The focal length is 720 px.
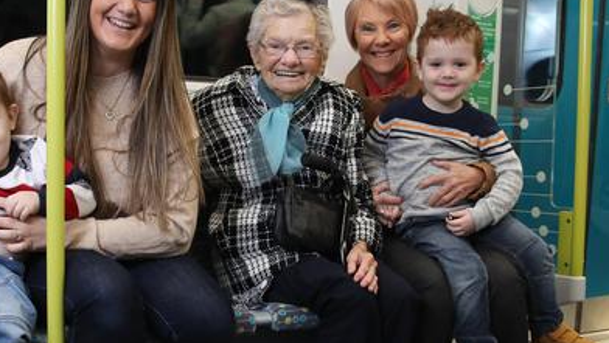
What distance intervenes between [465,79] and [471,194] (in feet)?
1.18

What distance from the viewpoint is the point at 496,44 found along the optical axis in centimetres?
326

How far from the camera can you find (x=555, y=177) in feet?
12.8

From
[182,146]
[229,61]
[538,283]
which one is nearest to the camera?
[182,146]

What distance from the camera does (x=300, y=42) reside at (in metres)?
2.12

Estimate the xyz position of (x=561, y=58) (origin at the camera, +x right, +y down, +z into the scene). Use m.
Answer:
(1.37, -0.61, 3.99)

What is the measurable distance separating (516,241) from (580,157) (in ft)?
1.24

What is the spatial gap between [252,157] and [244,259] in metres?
0.30

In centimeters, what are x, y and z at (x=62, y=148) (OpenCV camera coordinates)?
(-48, -5, 140)

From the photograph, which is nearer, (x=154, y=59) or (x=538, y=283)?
(x=154, y=59)

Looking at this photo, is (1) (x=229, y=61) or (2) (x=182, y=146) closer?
(2) (x=182, y=146)

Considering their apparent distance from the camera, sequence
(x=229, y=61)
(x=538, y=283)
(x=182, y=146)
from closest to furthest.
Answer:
1. (x=182, y=146)
2. (x=538, y=283)
3. (x=229, y=61)

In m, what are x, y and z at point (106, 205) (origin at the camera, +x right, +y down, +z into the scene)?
(-0.54, 0.09, 1.92)

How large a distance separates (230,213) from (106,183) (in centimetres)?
40

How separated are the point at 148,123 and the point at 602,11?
119 inches

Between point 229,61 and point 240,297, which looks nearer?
point 240,297

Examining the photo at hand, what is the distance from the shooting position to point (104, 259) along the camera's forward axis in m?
1.73

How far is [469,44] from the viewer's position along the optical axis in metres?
2.25

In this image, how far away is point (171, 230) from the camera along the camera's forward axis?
1882mm

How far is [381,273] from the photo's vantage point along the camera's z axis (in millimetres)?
2053

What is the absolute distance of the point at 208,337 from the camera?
5.63 feet

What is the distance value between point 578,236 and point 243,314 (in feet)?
3.98

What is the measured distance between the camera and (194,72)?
2697 mm
